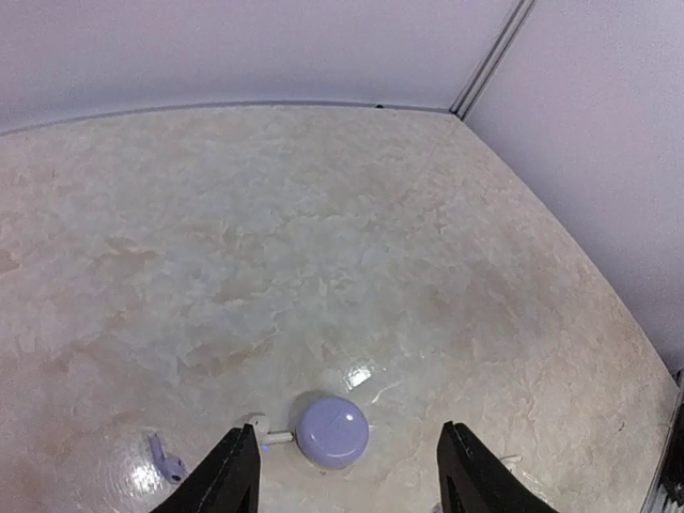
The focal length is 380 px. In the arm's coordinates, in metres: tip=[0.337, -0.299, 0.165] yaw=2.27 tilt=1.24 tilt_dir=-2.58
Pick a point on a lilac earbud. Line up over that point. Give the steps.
Lilac earbud: at (169, 465)
Where the gripper would land: (258, 498)
Offset right in the image ≈ -0.057 m
Offset up in the image ≈ 0.010 m
Image right, in the arm's axes = (cos(yaw), sin(yaw)) = (cos(2.27), sin(2.27)) = (-0.644, 0.765)
Image up, in the arm's axes = (-sin(yaw), cos(yaw)) = (-0.765, -0.644)
Move = offset right × image right + offset up × image up = -0.057 × (-0.644, 0.765) + 0.010 × (-0.765, -0.644) = (0.029, -0.050) m
Goal = tip + move = (0.337, -0.299) + (0.029, -0.050) = (0.366, -0.349) m
Length of the move = √(0.029² + (-0.050)²) = 0.058 m
Lined up to begin with (within 0.02 m)? 0.058 ≥ 0.02, so no
